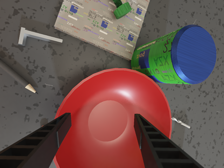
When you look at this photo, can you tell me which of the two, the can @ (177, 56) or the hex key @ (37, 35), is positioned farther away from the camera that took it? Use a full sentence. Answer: From the camera's viewpoint, the farther of the can @ (177, 56) and the hex key @ (37, 35) is the hex key.
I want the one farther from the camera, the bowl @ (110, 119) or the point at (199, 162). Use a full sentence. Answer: Of the bowl @ (110, 119) and the point at (199, 162), the more remote from the camera is the point at (199, 162).
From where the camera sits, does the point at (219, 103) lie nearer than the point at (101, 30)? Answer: no
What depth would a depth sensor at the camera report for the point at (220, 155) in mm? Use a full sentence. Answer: Looking through the camera, the point at (220, 155) is about 351 millimetres away.
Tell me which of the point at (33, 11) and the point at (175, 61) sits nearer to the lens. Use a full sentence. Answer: Between the point at (33, 11) and the point at (175, 61), the lens is nearest to the point at (175, 61).
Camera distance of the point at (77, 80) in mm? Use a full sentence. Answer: Seen from the camera, the point at (77, 80) lies at a depth of 225 millimetres.
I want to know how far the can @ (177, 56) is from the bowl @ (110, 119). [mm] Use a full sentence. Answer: The vector from the can @ (177, 56) to the bowl @ (110, 119) has a length of 152 millimetres.
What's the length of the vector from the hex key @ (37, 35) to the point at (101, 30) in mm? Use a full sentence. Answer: The straight-line distance between the hex key @ (37, 35) and the point at (101, 30) is 99 millimetres.
